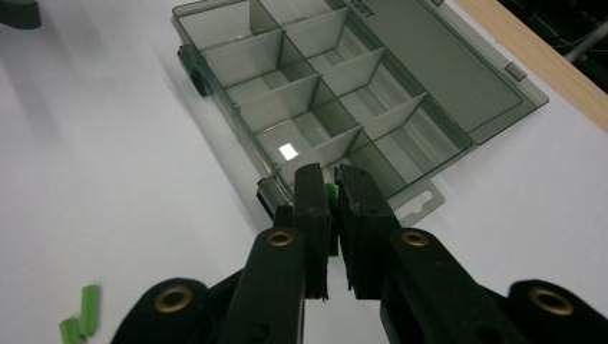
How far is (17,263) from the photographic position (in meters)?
0.174

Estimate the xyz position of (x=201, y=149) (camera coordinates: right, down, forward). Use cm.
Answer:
(-7.2, -1.5, 22.2)

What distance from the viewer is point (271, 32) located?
0.739ft

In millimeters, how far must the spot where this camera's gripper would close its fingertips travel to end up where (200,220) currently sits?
118

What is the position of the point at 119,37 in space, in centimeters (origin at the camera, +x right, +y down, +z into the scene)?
(-15.1, -11.0, 25.4)

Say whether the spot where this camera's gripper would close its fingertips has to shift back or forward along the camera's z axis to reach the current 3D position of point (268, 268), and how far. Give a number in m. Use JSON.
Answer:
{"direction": "back", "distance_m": 0.051}

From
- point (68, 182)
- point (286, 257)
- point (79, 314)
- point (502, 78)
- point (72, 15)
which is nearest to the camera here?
point (286, 257)

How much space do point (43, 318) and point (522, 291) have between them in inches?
8.50

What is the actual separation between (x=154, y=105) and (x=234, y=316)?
8.65 inches

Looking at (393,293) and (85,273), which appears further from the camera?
(85,273)

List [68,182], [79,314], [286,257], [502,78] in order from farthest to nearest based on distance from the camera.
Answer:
[502,78]
[68,182]
[79,314]
[286,257]

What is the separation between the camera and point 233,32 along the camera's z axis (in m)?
0.264

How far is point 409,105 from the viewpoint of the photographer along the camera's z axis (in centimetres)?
22.2

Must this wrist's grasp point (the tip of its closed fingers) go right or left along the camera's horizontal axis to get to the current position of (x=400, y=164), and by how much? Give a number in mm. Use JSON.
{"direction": "right", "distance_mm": 67}

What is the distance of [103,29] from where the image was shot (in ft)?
0.839

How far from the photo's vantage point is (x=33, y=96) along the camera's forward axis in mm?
219

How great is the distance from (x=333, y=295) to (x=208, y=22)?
0.220 m

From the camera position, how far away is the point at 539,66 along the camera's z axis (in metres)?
0.360

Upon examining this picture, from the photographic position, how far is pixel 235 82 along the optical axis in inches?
9.79

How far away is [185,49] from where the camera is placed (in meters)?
0.213

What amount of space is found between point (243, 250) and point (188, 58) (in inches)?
5.32

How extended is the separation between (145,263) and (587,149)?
0.371m

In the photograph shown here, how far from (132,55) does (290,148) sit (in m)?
0.149

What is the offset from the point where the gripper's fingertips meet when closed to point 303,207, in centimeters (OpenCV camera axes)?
(-0.9, 0.3, -3.3)

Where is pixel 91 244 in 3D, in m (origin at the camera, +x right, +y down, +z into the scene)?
(-0.126, 0.043, 0.184)

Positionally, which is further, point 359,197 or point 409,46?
point 409,46

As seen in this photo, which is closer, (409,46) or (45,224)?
(45,224)
